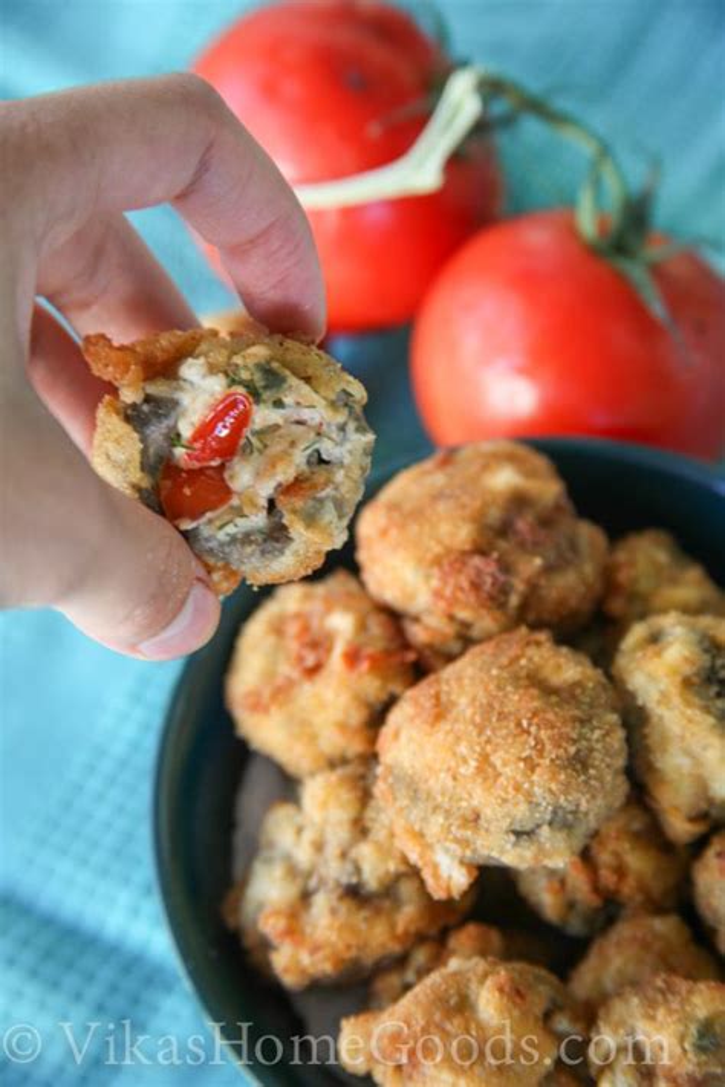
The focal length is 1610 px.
The length of the bitten fried mushroom at <236, 445> is what? 4.6cm
The green vine stem at <479, 107> or the bitten fried mushroom at <236, 445>: which one is farther away from the camera? the green vine stem
Can you estimate how wide the bitten fried mushroom at <236, 445> actually is? 3.2cm
